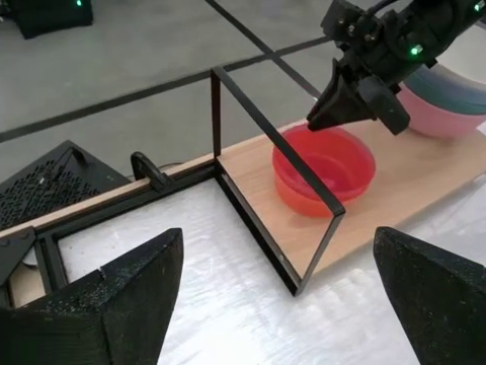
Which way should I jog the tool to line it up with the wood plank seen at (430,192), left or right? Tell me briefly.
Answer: I'm going with right.
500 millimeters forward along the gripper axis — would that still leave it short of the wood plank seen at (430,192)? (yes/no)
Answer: no
